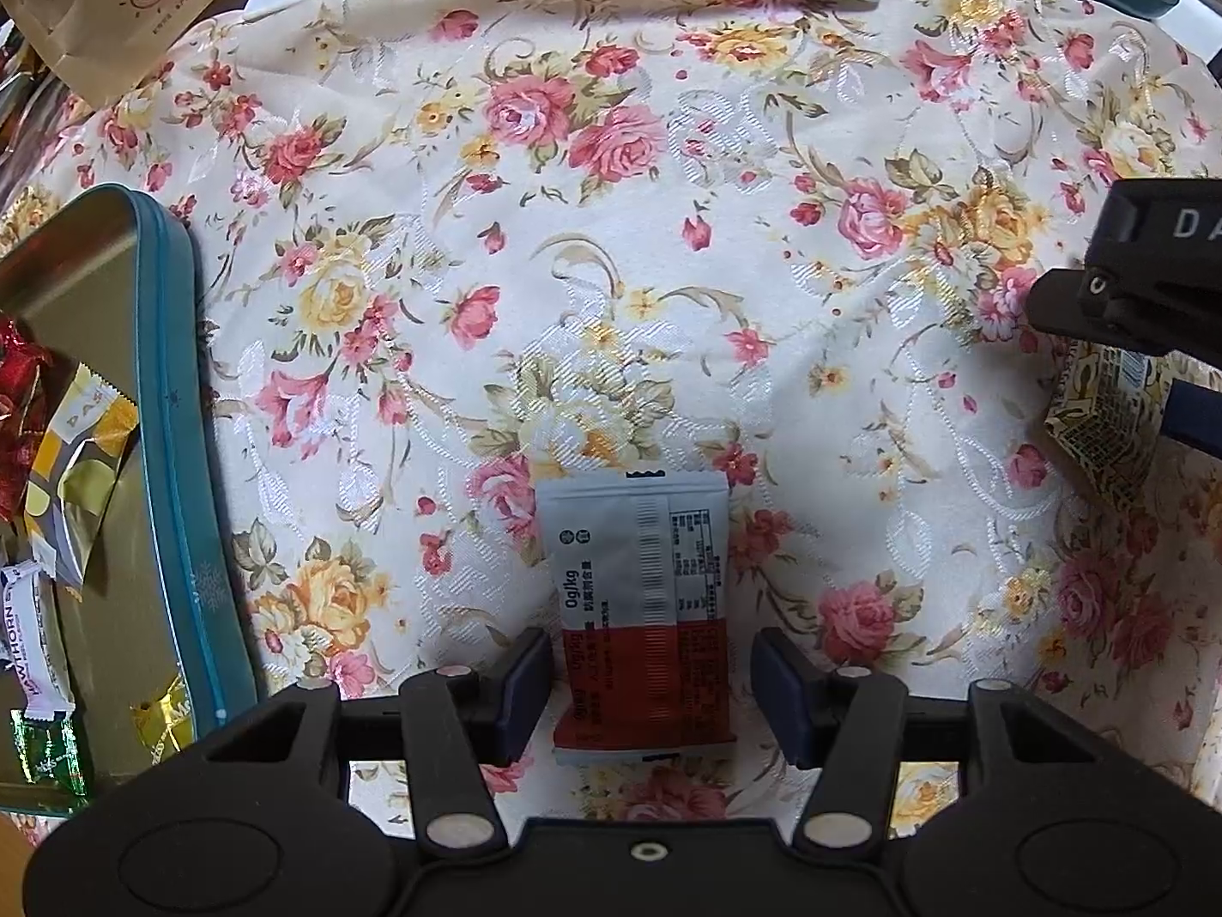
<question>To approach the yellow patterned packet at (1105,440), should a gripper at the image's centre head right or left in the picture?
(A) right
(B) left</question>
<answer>(A)</answer>
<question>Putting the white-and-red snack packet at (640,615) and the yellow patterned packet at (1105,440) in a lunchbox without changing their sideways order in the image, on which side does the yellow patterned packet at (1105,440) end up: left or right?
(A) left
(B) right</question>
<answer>(B)</answer>
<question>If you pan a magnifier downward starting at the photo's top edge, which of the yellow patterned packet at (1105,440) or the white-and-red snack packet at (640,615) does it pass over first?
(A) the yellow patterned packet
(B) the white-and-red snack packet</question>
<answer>(A)</answer>
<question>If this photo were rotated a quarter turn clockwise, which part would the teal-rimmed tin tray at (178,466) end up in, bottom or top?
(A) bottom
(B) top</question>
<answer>(B)</answer>
